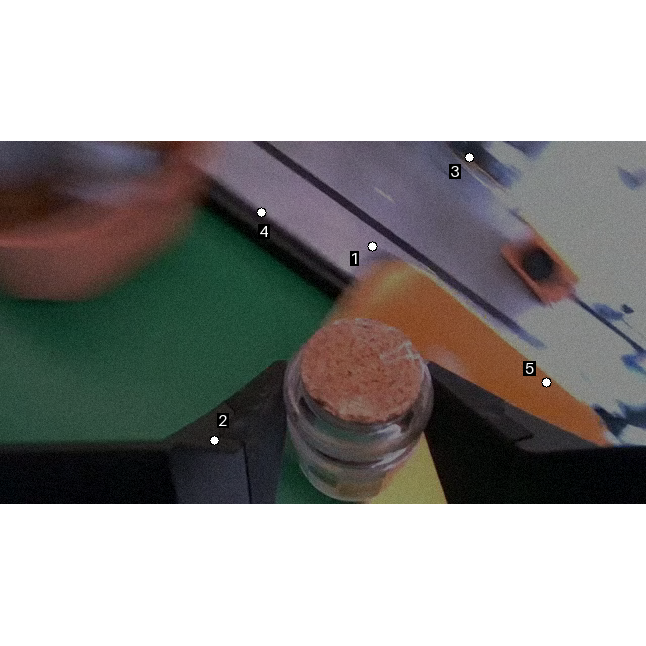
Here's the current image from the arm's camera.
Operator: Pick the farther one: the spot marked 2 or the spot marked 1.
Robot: The spot marked 1
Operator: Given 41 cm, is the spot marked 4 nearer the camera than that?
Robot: Yes
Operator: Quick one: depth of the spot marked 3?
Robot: 236.5 cm
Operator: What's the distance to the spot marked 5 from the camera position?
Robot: 25.3 cm
